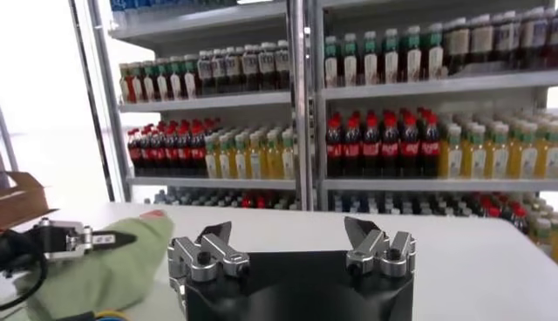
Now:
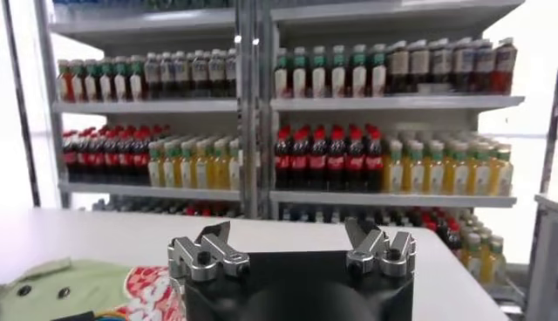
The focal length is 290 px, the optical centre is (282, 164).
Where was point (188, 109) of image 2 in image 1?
[241, 103]
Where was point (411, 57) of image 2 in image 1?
[471, 34]
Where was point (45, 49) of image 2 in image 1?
[101, 54]
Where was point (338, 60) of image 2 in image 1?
[391, 44]
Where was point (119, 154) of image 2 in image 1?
[177, 149]
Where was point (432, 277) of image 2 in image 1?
[516, 268]
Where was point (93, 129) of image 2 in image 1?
[151, 126]
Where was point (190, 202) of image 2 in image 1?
[244, 192]
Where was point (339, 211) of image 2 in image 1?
[392, 197]
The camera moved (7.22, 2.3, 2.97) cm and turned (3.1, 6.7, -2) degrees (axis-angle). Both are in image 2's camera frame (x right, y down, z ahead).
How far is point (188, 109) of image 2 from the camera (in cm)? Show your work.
In image 1: (241, 103)
Lens distortion: small
Without the rotation = (241, 103) rotated by (-3.1, -6.7, 2) degrees = (208, 116)
Disparity in x = 208 - 188 = 20 px
Pixels from centre = 208 - 282 = -74 px
Depth = (focal length · move right - pixels from centre · move ahead) / disparity = (290 · 7.22 - (-74) · 2.97) / 20 = (2093.8 - (-219.78)) / 20 = 2313.58 / 20 = 115.7 cm
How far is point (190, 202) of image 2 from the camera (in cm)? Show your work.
In image 1: (244, 192)
Lens distortion: small
Without the rotation = (244, 192) rotated by (-3.1, -6.7, 2) degrees = (207, 207)
Disparity in x = 207 - 190 = 17 px
Pixels from centre = 207 - 282 = -75 px
Depth = (focal length · move right - pixels from centre · move ahead) / disparity = (290 · 7.22 - (-75) · 2.97) / 17 = (2093.8 - (-222.75)) / 17 = 2316.55 / 17 = 136.3 cm
